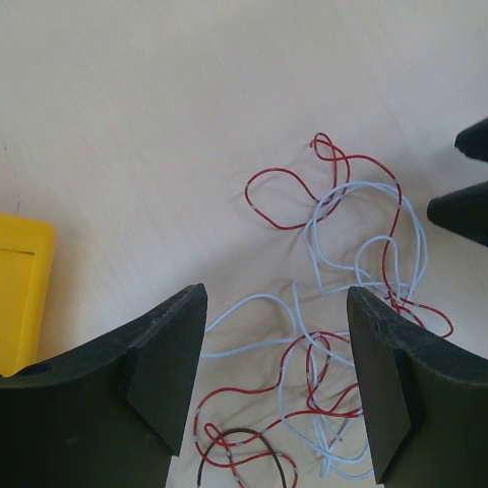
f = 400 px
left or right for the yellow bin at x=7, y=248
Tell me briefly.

Should be left.

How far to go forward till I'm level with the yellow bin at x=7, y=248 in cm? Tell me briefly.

Approx. 2.7 centimetres.

